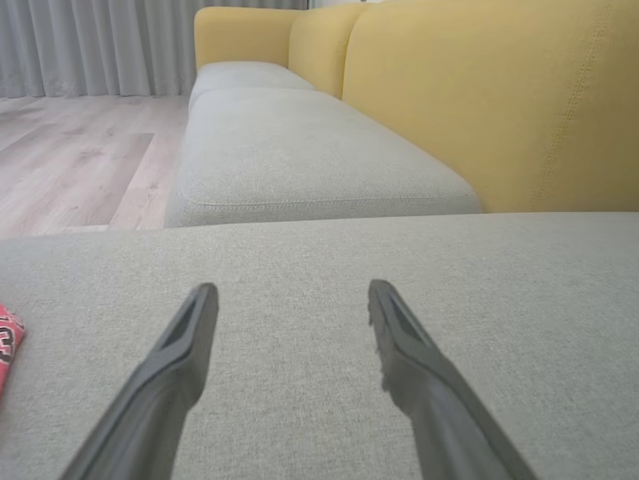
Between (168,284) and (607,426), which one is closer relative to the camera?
(607,426)

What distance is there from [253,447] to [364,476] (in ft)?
0.196

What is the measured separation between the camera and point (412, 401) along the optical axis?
76 mm

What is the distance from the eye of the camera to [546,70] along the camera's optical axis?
638mm

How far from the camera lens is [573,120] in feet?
2.040

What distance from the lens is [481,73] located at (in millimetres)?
782

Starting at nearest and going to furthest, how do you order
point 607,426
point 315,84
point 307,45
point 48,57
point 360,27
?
point 607,426, point 360,27, point 315,84, point 307,45, point 48,57

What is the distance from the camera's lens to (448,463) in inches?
2.36

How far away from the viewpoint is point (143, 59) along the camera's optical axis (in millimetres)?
3249

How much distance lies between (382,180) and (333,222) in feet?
0.794

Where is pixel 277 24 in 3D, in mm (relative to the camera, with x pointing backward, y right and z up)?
(-2562, -281, 1421)

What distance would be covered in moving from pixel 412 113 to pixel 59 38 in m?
3.377

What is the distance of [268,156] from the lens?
711mm

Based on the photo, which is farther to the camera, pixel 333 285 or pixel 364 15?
pixel 364 15

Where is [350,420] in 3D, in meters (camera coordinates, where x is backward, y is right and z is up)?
(-0.217, 0.018, -0.104)

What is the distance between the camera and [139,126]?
2.375 meters

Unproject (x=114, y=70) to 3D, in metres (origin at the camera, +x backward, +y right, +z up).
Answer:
(-3.238, -1.782, 1.476)

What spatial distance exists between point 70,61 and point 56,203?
2.557 metres

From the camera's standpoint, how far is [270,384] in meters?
0.234

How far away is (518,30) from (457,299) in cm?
60.6

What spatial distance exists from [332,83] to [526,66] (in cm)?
112.3

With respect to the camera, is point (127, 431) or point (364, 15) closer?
point (127, 431)

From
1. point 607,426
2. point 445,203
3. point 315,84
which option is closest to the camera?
point 607,426
